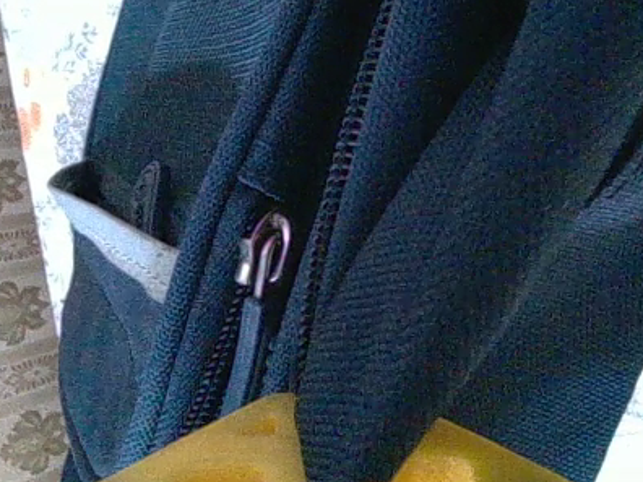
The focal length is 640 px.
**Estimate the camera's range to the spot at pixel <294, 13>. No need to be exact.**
That's 0.10 meters.

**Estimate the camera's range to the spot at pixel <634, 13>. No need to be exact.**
That's 0.06 meters.

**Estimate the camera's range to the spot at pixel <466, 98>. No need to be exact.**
That's 0.08 meters.

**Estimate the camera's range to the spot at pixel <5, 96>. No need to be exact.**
That's 0.68 meters.

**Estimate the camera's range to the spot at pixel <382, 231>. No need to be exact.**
That's 0.08 meters.

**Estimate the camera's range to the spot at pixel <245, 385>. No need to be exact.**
That's 0.11 meters.

